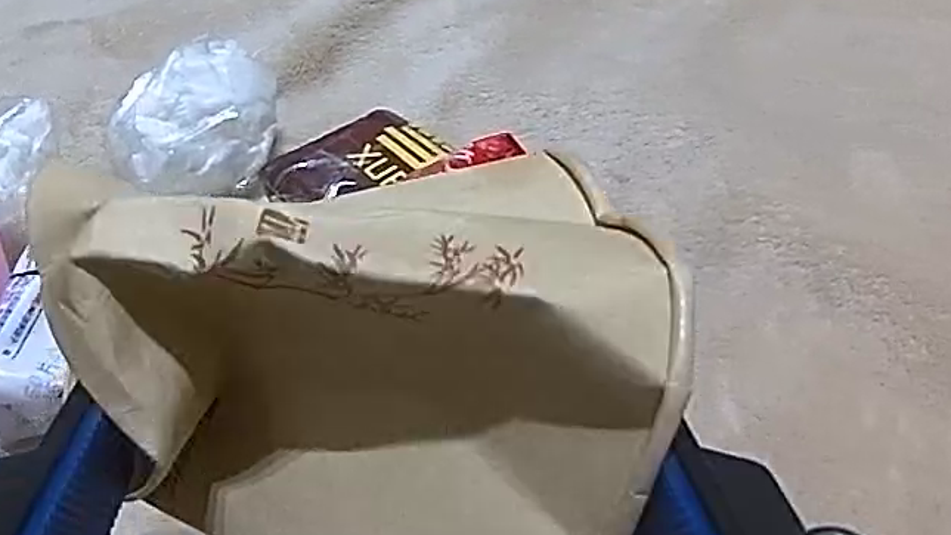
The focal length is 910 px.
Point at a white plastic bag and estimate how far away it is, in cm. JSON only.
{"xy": [194, 124], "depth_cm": 28.9}
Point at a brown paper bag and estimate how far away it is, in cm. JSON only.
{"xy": [431, 390], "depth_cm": 10.5}
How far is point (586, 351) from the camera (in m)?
0.094
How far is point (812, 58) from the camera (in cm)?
29.9
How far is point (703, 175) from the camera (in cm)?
26.5
